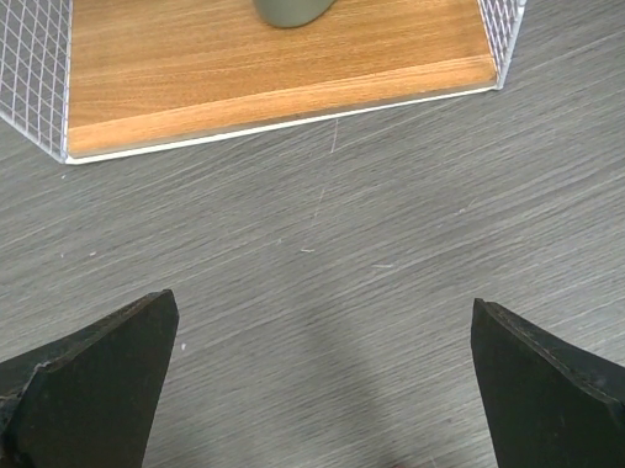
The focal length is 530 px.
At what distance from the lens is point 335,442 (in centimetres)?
29.5

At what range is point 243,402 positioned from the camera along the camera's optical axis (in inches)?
12.21

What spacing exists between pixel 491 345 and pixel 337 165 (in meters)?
0.231

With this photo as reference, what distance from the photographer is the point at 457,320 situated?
1.002 feet

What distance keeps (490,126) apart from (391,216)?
0.087 meters

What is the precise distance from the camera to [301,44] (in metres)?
0.367

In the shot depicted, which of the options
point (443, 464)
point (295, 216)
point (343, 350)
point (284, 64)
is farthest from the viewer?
point (284, 64)

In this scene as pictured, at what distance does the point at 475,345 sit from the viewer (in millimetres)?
144

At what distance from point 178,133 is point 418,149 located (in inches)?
6.30

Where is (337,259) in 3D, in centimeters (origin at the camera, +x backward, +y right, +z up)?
(-32.8, 1.5, -1.6)

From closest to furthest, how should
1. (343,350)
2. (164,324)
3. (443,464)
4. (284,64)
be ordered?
(164,324) < (443,464) < (343,350) < (284,64)

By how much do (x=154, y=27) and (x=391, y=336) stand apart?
0.903 ft

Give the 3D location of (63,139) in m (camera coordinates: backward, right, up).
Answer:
(-0.373, -0.171, 0.065)

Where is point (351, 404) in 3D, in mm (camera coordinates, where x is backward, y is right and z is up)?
(-300, 23, -97)

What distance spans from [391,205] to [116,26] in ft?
0.796

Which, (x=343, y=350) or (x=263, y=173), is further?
(x=263, y=173)

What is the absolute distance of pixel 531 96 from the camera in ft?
1.122

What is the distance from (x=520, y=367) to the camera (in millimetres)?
110

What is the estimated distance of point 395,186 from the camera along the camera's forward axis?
13.28 inches

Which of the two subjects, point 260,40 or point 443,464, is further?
point 260,40

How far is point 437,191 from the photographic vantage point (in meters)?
0.332

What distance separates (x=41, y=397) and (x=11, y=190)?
348mm
